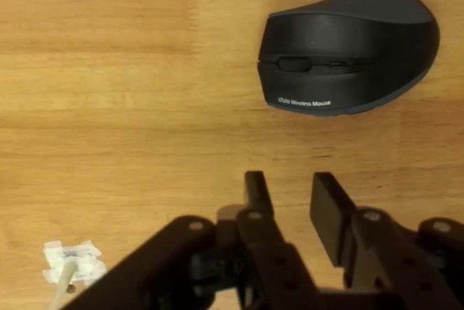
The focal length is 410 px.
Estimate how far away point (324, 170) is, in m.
0.28
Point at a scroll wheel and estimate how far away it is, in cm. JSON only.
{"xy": [292, 64], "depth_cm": 22.6}
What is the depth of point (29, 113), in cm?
26.3
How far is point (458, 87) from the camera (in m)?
0.26
